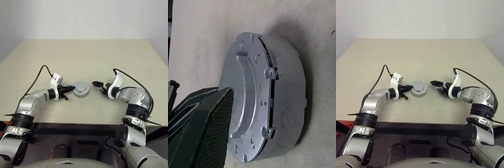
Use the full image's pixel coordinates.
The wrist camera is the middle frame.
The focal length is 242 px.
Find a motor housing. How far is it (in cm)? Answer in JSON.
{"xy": [285, 91], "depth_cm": 13.1}
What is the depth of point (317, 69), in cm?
13.9
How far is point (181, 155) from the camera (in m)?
0.063
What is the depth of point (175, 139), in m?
0.070
